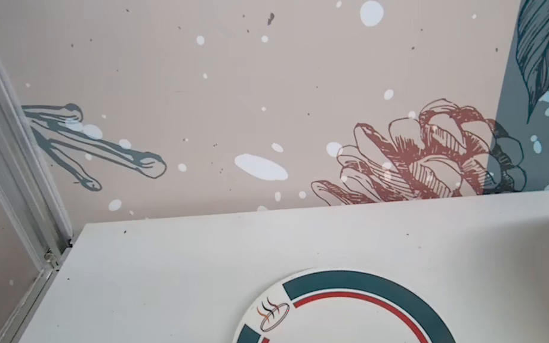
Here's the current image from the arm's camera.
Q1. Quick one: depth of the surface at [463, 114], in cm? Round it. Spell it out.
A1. Forty-seven centimetres

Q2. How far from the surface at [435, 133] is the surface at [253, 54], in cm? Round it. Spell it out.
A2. Twenty-three centimetres

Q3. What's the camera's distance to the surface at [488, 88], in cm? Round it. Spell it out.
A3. Forty-five centimetres

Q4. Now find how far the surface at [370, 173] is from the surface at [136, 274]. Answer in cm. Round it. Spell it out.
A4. Twenty-nine centimetres

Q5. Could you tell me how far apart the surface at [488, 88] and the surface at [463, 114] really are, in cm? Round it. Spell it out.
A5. Four centimetres

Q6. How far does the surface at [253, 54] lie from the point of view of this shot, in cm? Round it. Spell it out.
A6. Forty-four centimetres

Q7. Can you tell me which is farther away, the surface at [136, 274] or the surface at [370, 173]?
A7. The surface at [370, 173]

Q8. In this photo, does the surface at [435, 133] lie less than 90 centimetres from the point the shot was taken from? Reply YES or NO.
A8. YES

